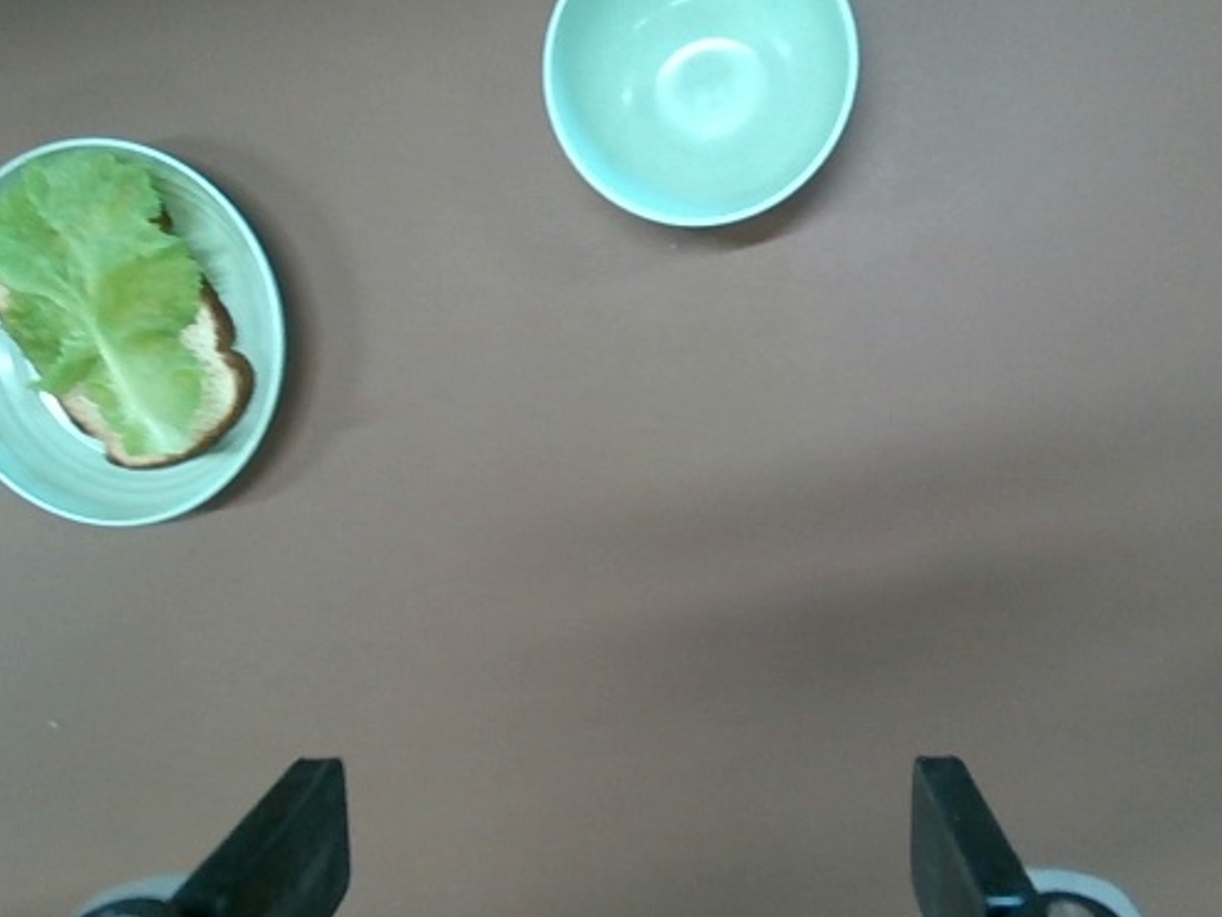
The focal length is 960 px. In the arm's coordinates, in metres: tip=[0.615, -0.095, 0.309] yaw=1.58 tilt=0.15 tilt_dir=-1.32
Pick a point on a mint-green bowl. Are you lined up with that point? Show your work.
Mint-green bowl: pixel (702, 45)
Spot straight below the gripper: (765, 461)
Gap right in the picture ≈ -0.026 m
Gap up in the picture ≈ 0.196 m
Picture right, in the arm's axes = (cos(yaw), sin(yaw)) = (cos(1.58), sin(1.58)) = (-0.009, 1.000)
Picture up, in the arm's axes = (-sin(yaw), cos(yaw)) = (-1.000, -0.009)
Move = gap right × picture right + gap up × picture up = -0.026 × (-0.009, 1.000) + 0.196 × (-1.000, -0.009) = (-0.196, -0.028) m
Target = tip + move = (0.615, -0.095) + (-0.196, -0.028) = (0.419, -0.123) m
Distance to move = √((-0.196)² + (-0.028)²) = 0.198 m
Lined up (within 0.02 m)? 0.198 ≥ 0.02, so no
